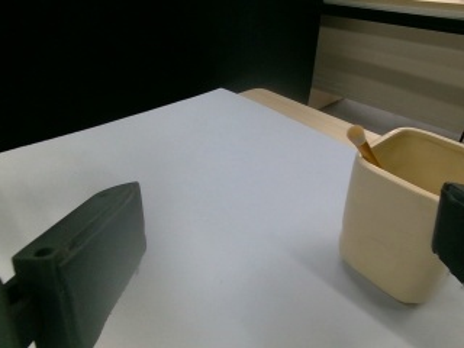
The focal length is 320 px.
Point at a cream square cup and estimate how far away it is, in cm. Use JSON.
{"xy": [392, 196], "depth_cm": 20.9}
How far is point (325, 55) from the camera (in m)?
1.613
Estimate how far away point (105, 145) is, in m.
0.461
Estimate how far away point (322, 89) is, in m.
1.716
